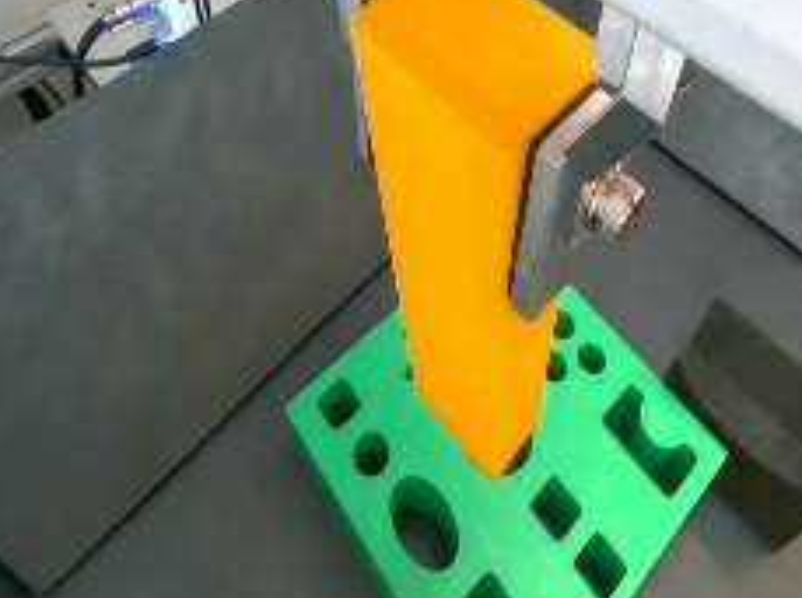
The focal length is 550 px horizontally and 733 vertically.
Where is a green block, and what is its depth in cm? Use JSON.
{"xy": [474, 550], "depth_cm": 35.8}
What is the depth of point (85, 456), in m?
0.390
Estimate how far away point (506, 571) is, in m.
0.352
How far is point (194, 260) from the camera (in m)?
0.427
